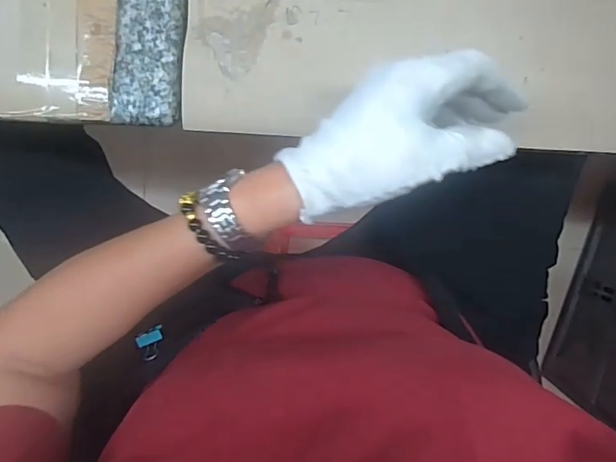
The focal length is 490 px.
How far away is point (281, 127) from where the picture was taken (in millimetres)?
362

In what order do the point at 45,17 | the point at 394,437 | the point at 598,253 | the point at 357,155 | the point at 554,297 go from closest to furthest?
the point at 394,437, the point at 357,155, the point at 45,17, the point at 598,253, the point at 554,297

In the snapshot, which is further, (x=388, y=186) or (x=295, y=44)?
(x=295, y=44)

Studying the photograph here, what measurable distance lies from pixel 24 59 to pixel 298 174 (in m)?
0.235

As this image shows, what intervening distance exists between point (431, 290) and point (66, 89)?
1.092 ft

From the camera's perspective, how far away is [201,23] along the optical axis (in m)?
0.357

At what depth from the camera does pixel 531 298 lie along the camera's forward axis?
49.6 cm

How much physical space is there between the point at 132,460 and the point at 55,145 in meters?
0.496

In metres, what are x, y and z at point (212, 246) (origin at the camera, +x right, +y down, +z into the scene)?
(-0.055, 0.009, 0.280)

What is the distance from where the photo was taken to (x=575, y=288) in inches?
40.09

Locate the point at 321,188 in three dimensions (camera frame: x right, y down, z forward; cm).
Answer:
(0.7, -2.3, 26.6)

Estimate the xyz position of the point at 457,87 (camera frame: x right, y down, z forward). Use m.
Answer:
(0.080, -0.077, 0.267)

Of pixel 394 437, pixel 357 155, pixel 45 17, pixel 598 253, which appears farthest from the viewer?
pixel 598 253

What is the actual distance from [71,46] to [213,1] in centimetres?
10.9

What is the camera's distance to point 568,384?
97.0 cm

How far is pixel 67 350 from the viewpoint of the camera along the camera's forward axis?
0.290m

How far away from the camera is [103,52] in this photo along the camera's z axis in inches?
13.81

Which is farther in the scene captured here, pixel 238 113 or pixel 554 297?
pixel 554 297

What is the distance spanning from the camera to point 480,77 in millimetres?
272

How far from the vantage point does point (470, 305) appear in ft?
1.554

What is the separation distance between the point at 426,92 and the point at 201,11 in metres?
0.192

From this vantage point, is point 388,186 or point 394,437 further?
point 388,186

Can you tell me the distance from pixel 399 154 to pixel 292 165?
58 millimetres
